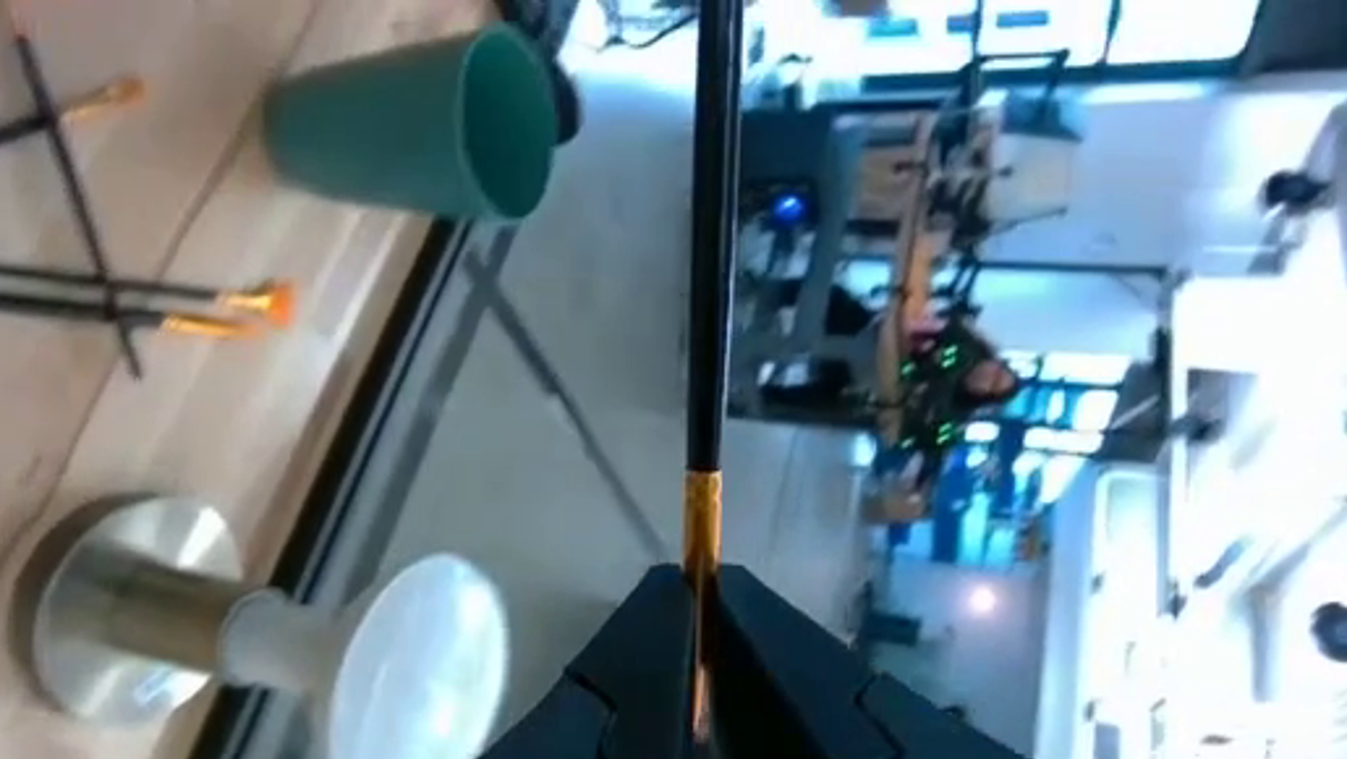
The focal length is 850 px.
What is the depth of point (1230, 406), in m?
4.13
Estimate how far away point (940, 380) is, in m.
3.61
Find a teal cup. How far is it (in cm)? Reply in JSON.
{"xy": [414, 129], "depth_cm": 36.5}
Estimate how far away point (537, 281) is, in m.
2.40
